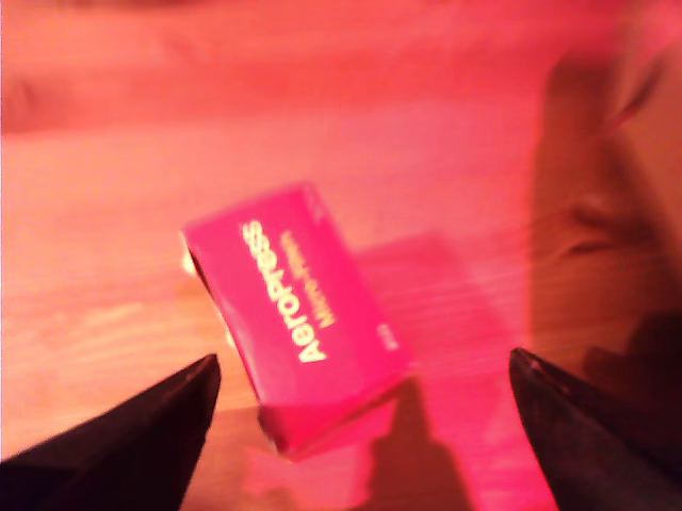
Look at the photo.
The estimated depth of point column 435, row 388 from the camera is 18.7 cm.
From the viewpoint of this photo, point column 623, row 362 is 19.5 cm away.
The distance between the lens and point column 286, row 174 is 23.2 cm.
Checking point column 394, row 279 against point column 21, row 80, the one with less depth is point column 394, row 279.
The distance of point column 286, row 174 from point column 82, row 212 is about 9.3 cm.
Looking through the camera, point column 82, row 212 is about 21.8 cm away.
Point column 638, row 338 is at a depth of 20.0 cm.
The straight-line distance between point column 394, row 279 and point column 21, row 80 is 22.2 cm.
